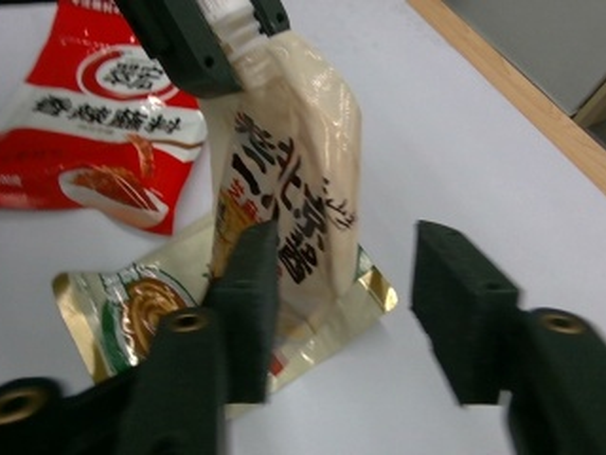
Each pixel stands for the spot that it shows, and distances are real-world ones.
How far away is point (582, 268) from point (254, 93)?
321 millimetres

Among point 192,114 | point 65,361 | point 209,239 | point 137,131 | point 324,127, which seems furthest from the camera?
point 192,114

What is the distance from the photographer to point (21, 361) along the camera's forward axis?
0.228m

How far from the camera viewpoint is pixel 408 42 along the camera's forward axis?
458mm

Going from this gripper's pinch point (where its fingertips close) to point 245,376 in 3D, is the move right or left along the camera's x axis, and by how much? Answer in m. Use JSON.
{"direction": "left", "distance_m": 0.022}

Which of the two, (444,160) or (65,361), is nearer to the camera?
(65,361)

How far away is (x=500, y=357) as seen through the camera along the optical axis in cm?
7.4

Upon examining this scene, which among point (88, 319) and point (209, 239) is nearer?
point (88, 319)

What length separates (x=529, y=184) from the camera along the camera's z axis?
0.363 meters

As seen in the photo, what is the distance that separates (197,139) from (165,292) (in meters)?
0.130

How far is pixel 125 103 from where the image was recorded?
33.3 cm

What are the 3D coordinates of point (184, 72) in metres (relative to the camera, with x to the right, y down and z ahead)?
(-0.033, -0.043, 0.114)

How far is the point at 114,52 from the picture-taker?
1.185ft

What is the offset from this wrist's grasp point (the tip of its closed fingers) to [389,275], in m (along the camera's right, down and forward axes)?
(0.050, 0.028, 0.180)

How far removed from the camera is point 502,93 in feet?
1.520

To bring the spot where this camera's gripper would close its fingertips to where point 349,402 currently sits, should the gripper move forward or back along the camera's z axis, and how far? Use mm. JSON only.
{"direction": "forward", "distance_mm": 129}

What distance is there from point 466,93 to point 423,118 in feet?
0.236

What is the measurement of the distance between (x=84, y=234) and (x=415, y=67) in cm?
35.6

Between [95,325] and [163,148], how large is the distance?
132 mm

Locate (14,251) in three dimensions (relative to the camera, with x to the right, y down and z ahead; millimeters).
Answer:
(-181, 15, 261)

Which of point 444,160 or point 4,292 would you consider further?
point 444,160

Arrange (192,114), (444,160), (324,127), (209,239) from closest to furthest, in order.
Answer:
1. (324,127)
2. (209,239)
3. (192,114)
4. (444,160)

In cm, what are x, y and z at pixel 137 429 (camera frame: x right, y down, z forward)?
(-1.9, 2.4, 4.8)

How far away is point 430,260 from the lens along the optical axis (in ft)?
0.287

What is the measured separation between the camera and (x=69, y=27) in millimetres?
375

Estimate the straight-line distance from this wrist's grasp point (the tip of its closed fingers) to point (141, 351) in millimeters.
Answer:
162

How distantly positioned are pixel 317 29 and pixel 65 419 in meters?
0.460
